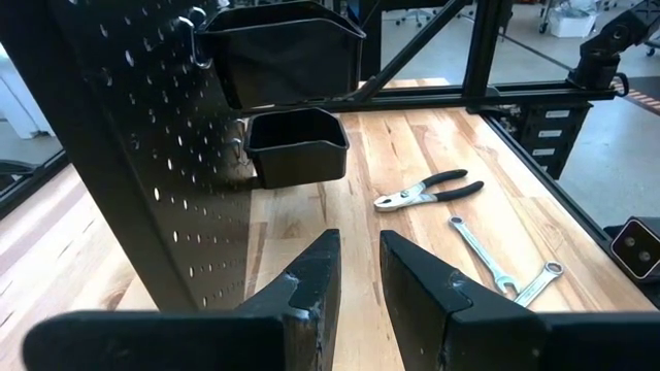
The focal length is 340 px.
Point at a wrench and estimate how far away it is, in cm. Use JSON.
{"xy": [502, 279], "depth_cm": 31.2}
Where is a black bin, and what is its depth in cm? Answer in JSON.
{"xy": [281, 130], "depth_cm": 41.1}
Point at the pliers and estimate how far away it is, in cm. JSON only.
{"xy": [408, 197], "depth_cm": 41.0}
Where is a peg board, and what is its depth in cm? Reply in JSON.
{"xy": [150, 132], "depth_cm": 14.0}
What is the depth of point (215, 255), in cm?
21.8
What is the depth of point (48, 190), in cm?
46.1
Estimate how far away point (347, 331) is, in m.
0.277
